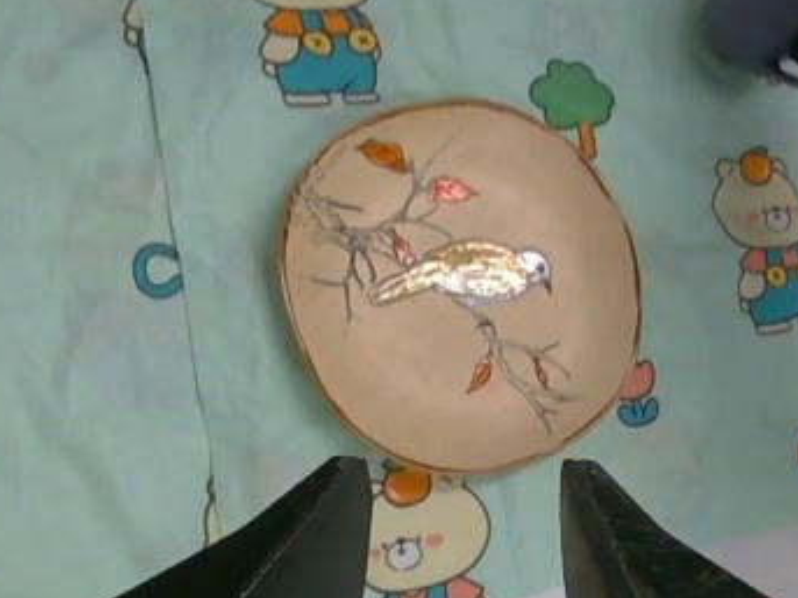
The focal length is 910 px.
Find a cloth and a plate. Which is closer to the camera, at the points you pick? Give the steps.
Cloth: at (87, 124), depth: about 43.0 cm
Plate: at (459, 264), depth: about 48.6 cm
Comparison: 43.0 < 48.6
Answer: cloth
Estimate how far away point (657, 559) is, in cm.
9.8
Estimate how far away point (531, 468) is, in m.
0.494
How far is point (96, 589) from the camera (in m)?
0.407
